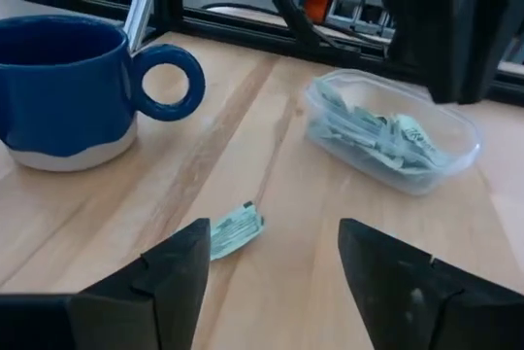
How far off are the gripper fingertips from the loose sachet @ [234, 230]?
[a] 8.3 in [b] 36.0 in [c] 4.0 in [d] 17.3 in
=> [c] 4.0 in
